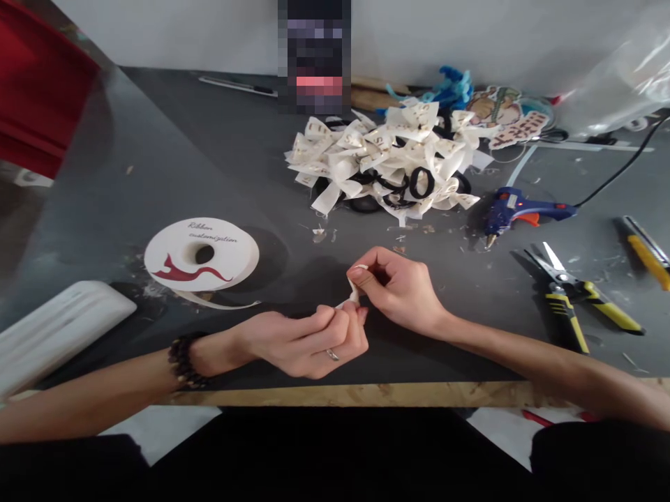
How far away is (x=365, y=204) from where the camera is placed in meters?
0.314

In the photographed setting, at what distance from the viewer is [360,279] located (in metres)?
0.227

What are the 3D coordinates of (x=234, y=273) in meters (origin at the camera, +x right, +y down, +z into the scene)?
(-0.114, 0.035, 0.260)

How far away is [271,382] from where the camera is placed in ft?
0.849

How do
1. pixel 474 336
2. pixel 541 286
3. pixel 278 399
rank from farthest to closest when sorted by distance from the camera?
pixel 541 286 → pixel 278 399 → pixel 474 336

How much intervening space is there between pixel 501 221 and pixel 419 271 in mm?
175

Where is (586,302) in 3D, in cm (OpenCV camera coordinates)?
(35.1, 9.5, 28.1)

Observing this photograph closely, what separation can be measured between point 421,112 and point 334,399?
0.421 metres

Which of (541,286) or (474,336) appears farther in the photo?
(541,286)

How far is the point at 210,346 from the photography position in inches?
8.75

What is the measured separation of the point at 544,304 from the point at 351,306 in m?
0.279

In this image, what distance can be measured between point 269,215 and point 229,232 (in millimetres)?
61

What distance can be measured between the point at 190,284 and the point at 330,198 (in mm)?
219

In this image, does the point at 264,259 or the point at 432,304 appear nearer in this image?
the point at 432,304

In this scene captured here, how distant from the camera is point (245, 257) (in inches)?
10.50

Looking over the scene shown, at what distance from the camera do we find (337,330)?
0.574 ft

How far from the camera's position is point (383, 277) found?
0.824 ft

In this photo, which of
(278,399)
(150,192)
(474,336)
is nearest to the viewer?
(474,336)

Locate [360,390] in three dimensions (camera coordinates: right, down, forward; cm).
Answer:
(3.1, 22.1, 25.4)

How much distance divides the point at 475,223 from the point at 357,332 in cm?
26.3

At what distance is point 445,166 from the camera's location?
0.271 m

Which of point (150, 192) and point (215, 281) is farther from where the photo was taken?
point (150, 192)

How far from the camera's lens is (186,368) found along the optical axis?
210 millimetres
